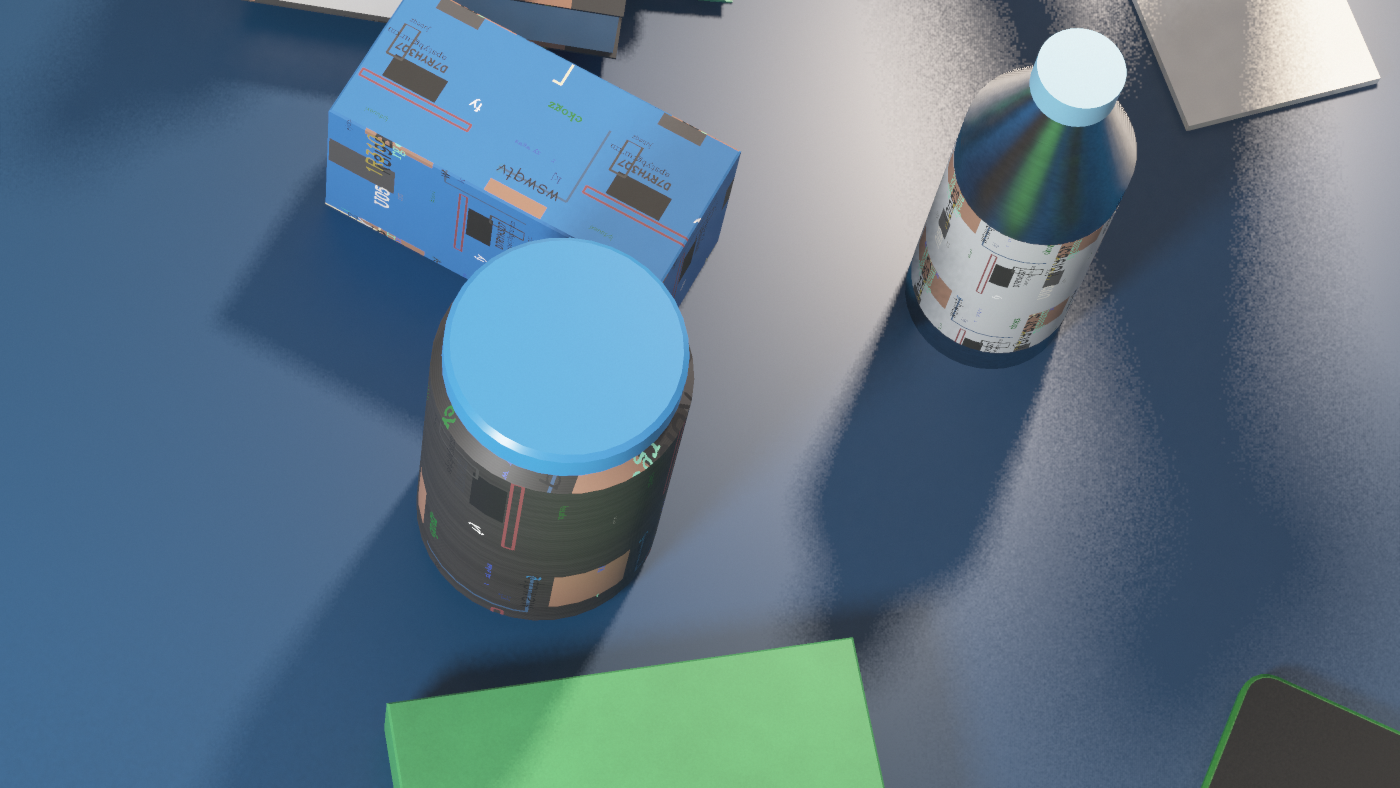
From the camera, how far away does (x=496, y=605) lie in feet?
4.236

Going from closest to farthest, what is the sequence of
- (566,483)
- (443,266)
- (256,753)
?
(566,483), (256,753), (443,266)

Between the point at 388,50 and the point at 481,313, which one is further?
the point at 388,50

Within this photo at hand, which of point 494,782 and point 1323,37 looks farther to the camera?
point 1323,37

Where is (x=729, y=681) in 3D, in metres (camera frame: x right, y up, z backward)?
(0.010, -0.099, -1.272)

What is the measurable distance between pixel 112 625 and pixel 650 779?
0.198m

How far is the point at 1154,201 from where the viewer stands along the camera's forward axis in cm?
139.8

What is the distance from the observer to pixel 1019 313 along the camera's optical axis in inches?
51.87

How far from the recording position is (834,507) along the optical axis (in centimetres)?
133.4

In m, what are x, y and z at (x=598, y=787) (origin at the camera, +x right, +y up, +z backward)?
(-0.035, -0.134, -1.251)

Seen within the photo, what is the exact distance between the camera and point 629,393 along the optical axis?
118.3 cm

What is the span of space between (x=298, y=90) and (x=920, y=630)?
309 millimetres

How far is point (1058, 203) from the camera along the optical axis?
4.083ft

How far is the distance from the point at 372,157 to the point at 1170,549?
323 millimetres

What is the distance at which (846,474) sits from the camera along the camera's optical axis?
1.340m

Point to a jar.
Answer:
(552,427)

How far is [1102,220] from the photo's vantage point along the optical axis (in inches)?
49.79
